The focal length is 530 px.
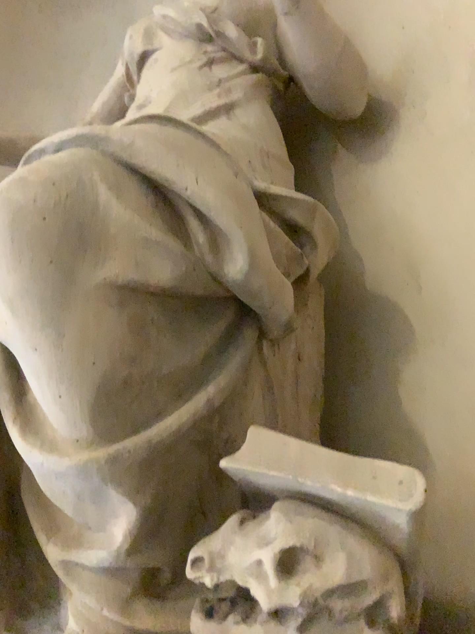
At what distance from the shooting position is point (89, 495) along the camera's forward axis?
1.07 metres

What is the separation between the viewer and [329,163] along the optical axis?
2195mm

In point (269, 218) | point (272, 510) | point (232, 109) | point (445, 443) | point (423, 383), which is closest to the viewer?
point (272, 510)

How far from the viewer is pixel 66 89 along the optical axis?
10.0ft

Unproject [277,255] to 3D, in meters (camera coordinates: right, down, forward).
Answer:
(0.10, -0.16, 1.38)

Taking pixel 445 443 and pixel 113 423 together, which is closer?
pixel 113 423

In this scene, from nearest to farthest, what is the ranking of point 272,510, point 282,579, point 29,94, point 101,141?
point 282,579 < point 272,510 < point 101,141 < point 29,94

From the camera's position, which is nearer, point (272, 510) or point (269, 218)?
point (272, 510)

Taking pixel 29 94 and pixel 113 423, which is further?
pixel 29 94

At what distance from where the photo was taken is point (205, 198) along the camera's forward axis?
110cm

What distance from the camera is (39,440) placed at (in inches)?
42.8

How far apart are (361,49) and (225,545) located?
6.70 ft

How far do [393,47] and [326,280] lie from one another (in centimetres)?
94

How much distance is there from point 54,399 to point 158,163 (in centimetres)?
51

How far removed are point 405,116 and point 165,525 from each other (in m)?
1.60

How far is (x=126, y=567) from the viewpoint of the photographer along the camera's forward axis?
110 centimetres

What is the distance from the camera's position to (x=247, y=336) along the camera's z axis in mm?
1314

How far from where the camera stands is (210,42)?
1880mm

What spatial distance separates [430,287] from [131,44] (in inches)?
58.9

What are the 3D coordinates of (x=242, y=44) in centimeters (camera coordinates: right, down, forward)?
(1, -96, 187)

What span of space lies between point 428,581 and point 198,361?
0.93 m

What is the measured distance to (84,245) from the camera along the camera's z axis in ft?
3.32

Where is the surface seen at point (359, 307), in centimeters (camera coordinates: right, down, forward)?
(44, -3, 191)
